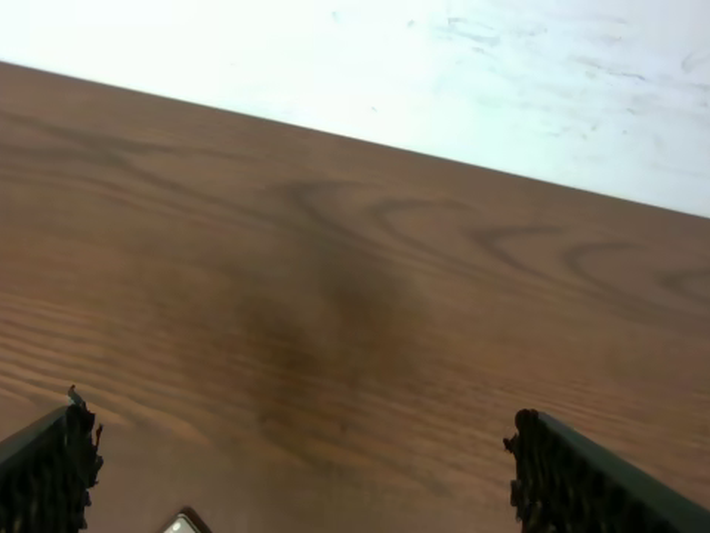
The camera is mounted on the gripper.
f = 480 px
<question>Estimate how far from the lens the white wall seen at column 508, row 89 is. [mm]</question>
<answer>approx. 476 mm</answer>
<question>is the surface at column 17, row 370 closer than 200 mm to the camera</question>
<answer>no</answer>
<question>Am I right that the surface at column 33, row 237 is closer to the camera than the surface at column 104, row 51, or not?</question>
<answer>yes</answer>
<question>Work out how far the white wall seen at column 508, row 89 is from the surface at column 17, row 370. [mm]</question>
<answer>approx. 492 mm</answer>
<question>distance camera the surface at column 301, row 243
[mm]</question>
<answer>approx. 452 mm</answer>
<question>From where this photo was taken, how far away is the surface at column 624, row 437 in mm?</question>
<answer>approx. 409 mm</answer>
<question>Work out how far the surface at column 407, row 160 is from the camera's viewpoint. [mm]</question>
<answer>approx. 538 mm</answer>
